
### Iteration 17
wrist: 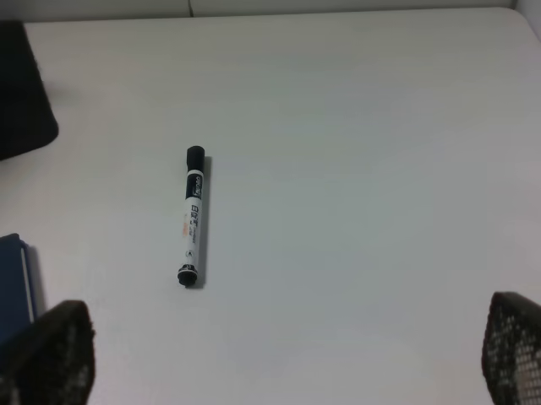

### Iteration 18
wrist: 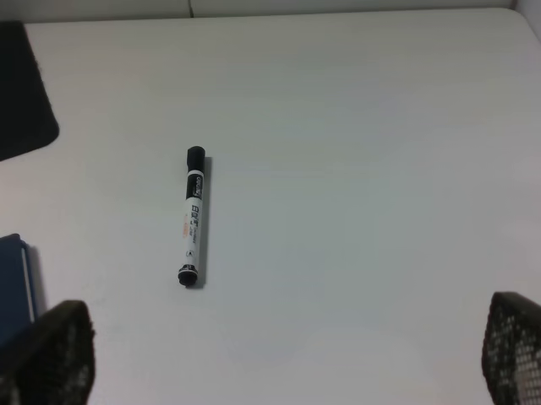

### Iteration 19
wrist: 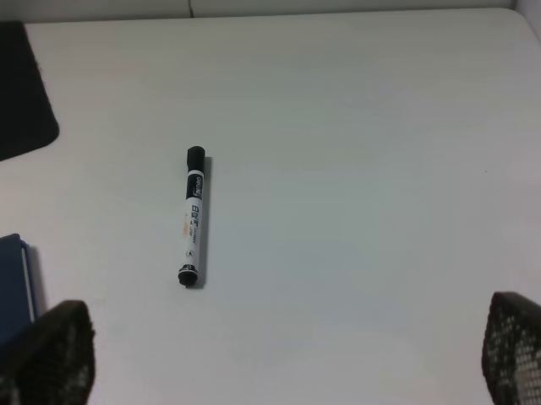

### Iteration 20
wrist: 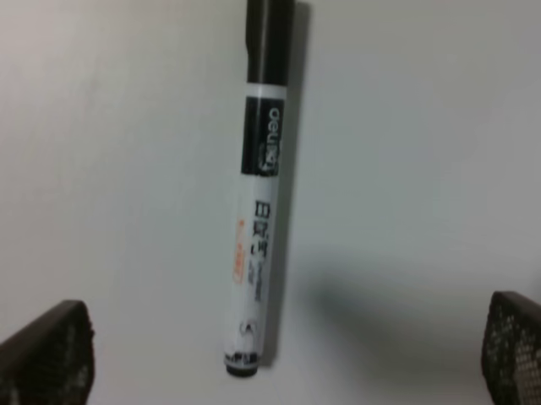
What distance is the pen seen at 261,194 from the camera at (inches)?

About 7.3 inches

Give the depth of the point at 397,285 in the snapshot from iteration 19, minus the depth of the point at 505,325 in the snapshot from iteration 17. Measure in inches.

11.6 inches

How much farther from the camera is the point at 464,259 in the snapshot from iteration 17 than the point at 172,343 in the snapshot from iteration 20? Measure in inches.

8.0 inches

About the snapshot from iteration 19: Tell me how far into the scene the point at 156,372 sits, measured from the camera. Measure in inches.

About 14.3 inches

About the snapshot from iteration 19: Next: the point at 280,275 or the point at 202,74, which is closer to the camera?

The point at 280,275

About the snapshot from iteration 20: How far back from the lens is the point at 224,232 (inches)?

About 8.1 inches

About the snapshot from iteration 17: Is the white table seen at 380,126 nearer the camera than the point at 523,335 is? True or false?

False

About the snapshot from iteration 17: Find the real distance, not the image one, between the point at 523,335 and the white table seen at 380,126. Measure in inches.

About 17.1 inches

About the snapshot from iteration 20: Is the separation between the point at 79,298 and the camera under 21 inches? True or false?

True

